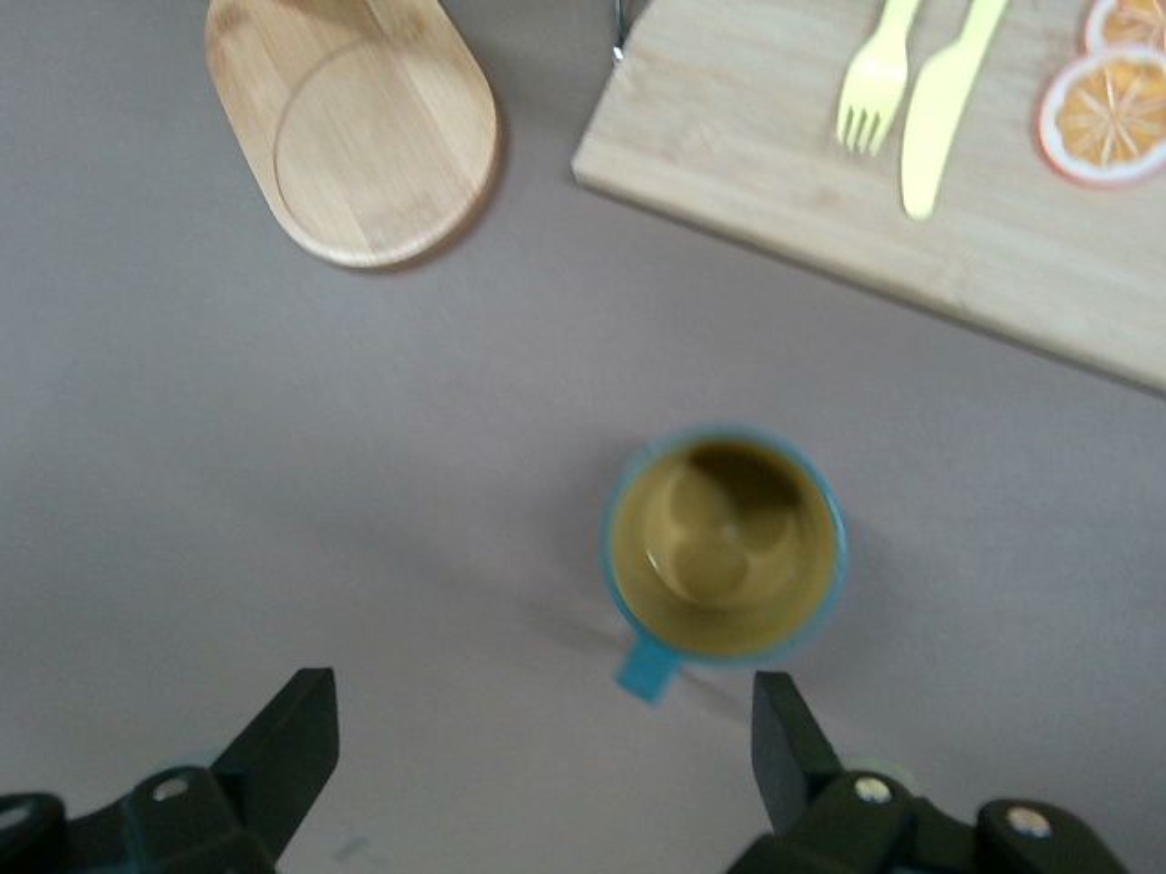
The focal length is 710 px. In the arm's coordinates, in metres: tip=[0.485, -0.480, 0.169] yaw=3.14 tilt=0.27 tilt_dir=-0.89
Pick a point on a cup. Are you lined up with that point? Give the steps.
Cup: pixel (722, 527)
Where the gripper would land: (633, 617)
Offset right in the image ≈ 0.043 m
Offset up in the image ≈ 0.042 m
Image right, in the arm's axes = (cos(yaw), sin(yaw)) = (cos(3.14), sin(3.14)) = (-1.000, 0.002)
Image up, in the arm's axes = (-sin(yaw), cos(yaw)) = (-0.002, -1.000)
Move = offset right × image right + offset up × image up = 0.043 × (-1.000, 0.002) + 0.042 × (-0.002, -1.000) = (-0.043, -0.042) m
Target = tip + move = (0.485, -0.480) + (-0.043, -0.042) = (0.442, -0.522) m
Length of the move = √((-0.043)² + (-0.042)²) = 0.060 m
Lined up (within 0.02 m)? 0.060 ≥ 0.02, so no
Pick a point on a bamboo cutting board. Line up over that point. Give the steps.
Bamboo cutting board: pixel (357, 101)
Where the gripper would land: (633, 617)
Offset right in the image ≈ -0.140 m
Offset up in the image ≈ 0.276 m
Image right, in the arm's axes = (cos(yaw), sin(yaw)) = (cos(3.14), sin(3.14)) = (-1.000, 0.002)
Image up, in the arm's axes = (-sin(yaw), cos(yaw)) = (-0.002, -1.000)
Move = offset right × image right + offset up × image up = -0.140 × (-1.000, 0.002) + 0.276 × (-0.002, -1.000) = (0.139, -0.276) m
Target = tip + move = (0.485, -0.480) + (0.139, -0.276) = (0.624, -0.756) m
Length of the move = √(0.139² + (-0.276)²) = 0.309 m
Lined up already (within 0.02 m)? 0.309 ≥ 0.02, so no
